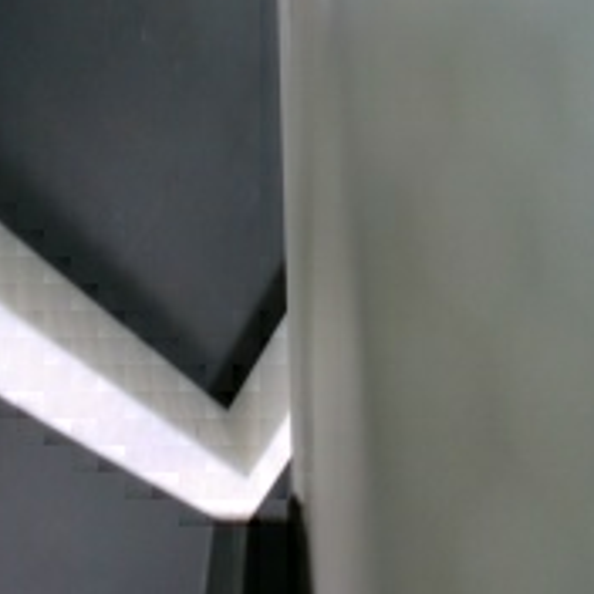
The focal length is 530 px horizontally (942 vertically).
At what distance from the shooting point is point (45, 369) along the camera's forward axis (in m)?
0.203

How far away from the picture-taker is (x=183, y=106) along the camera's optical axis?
0.225 metres

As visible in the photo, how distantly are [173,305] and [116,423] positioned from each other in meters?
0.046

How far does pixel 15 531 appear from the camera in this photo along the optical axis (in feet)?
0.875

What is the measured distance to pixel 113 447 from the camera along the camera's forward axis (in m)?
0.235

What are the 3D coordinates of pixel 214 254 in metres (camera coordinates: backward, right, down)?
(-0.263, -0.041, -0.012)

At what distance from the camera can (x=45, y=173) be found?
20.8 cm

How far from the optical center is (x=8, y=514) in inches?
10.26

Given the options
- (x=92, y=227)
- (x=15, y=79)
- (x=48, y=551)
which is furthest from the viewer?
(x=48, y=551)

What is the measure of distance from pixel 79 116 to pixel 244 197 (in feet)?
0.262

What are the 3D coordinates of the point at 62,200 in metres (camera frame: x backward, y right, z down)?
(-0.216, -0.095, -0.022)

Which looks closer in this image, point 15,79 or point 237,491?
point 15,79

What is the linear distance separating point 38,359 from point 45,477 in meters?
0.078

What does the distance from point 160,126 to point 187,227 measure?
0.114 ft

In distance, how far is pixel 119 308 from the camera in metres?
0.248

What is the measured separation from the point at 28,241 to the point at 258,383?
0.132 m

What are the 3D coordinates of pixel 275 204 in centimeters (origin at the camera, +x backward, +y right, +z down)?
(-27.1, -1.1, -2.7)

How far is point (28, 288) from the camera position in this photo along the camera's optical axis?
203 millimetres

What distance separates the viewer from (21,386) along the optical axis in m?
0.200

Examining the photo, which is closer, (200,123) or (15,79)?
(15,79)

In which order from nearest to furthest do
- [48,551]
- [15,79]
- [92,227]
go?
[15,79] < [92,227] < [48,551]

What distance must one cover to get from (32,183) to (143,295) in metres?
0.060
